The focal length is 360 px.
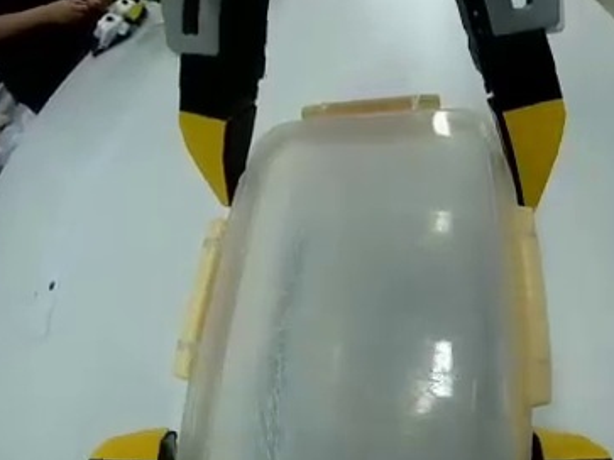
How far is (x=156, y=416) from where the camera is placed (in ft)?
0.60

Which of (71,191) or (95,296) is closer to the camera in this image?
(95,296)

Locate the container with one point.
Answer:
[361,350]

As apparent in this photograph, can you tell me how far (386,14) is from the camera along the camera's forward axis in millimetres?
344

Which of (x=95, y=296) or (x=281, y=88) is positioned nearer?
(x=95, y=296)

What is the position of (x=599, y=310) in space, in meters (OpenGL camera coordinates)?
(0.140, -0.036, -0.128)

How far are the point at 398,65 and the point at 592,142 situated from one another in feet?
0.56

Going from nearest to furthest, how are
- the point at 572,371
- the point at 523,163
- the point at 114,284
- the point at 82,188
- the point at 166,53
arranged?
the point at 523,163 → the point at 572,371 → the point at 114,284 → the point at 82,188 → the point at 166,53

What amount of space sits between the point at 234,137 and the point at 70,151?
0.50 metres

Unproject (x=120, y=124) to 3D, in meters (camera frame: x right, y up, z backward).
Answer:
(-0.252, 0.144, -0.419)

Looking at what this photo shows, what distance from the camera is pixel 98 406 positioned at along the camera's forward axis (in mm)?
202

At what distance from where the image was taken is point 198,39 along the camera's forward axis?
10.3 cm

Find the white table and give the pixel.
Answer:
(53, 367)

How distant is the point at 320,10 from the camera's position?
0.40m

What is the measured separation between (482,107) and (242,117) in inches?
7.16

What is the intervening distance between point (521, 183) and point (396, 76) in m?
0.20

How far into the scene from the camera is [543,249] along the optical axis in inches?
6.11

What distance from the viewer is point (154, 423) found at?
18.0 cm

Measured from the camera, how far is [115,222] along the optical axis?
29.8cm
